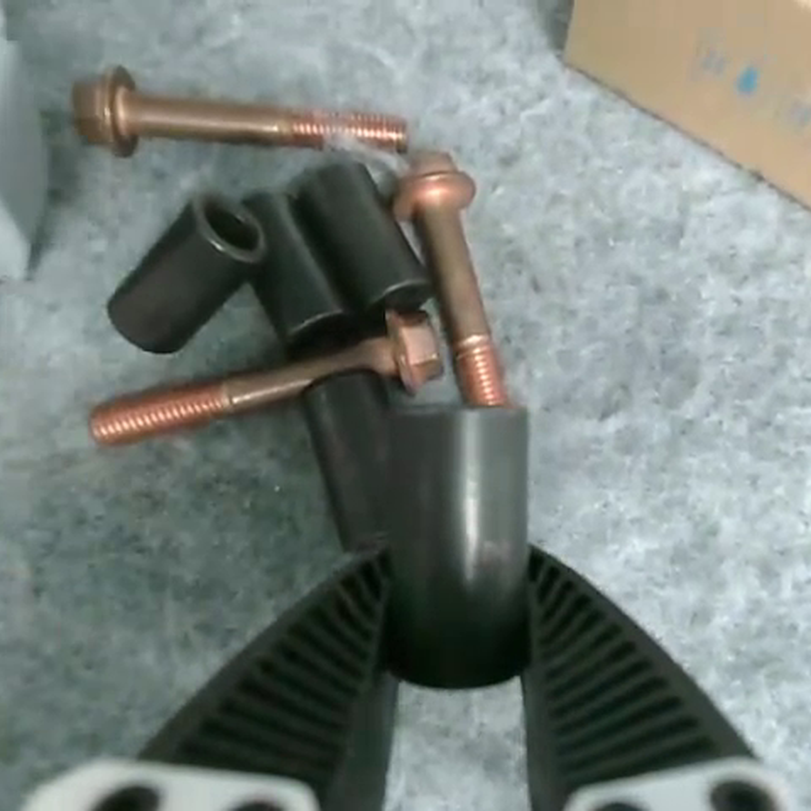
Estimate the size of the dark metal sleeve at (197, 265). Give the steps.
Actual size ≈ 3.7 cm
Opposite edges: (132, 343), (245, 209)
Size in pixels = sqrt((245 - 132)^2 + (343 - 209)^2) = 175 px
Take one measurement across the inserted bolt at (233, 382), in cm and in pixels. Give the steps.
Actual size ≈ 7.1 cm
Opposite edges: (97, 407), (436, 346)
Size in pixels = sqrt((436 - 97)^2 + (407 - 346)^2) = 344 px
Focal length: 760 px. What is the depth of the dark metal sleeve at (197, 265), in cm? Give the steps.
Distance = focal length * actual size / size in pixels = 760 * 3.7 / 175 = 16.1 cm
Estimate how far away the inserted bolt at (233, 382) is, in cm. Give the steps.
Distance = focal length * actual size / size in pixels = 760 * 7.1 / 344 = 15.7 cm
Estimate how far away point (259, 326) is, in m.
0.172
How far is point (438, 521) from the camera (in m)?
0.105
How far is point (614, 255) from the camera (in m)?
0.185
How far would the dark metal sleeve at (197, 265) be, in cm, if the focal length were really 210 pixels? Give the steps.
Distance = focal length * actual size / size in pixels = 210 * 3.7 / 175 = 4.4 cm
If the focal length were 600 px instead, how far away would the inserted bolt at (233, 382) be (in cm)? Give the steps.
Distance = focal length * actual size / size in pixels = 600 * 7.1 / 344 = 12.4 cm
